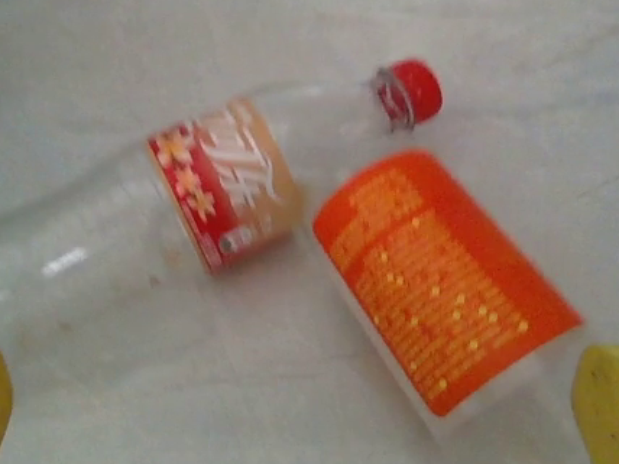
(1) To close the gap between the red cap located at x=415, y=77 and the bottle located at x=194, y=197 by moving only the red cap located at x=415, y=77, which way should the arm slide it in the image, right or left?
Solution: left
(2) Name the side of the bottle located at x=194, y=197 where the red cap located at x=415, y=77 isn't, left or right.
Solution: left
